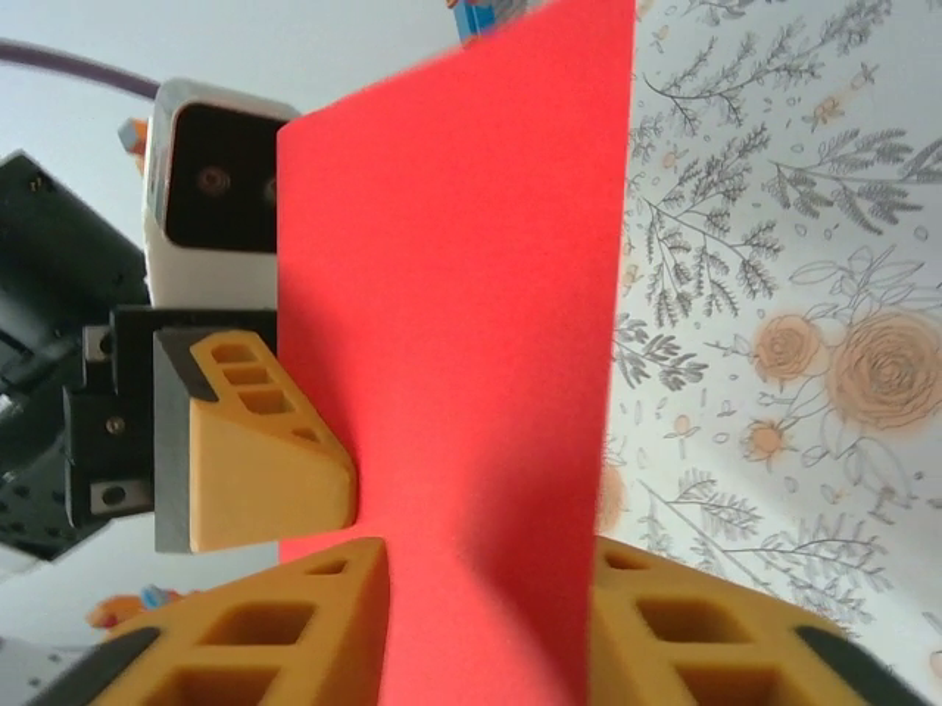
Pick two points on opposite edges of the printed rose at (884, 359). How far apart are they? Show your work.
Physical size: about 3.9 cm
Endpoints: (884, 314), (884, 428)
Size in the image = 428 - 314 = 114 px
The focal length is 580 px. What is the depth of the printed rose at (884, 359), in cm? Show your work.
Distance from the camera = focal length * physical size / size in the image = 580 * 3.9 / 114 = 19.8 cm
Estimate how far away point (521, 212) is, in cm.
8.9
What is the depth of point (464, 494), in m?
0.101
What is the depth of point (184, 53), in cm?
56.9
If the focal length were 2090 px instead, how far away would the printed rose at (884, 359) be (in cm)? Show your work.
Distance from the camera = focal length * physical size / size in the image = 2090 * 3.9 / 114 = 71.5 cm
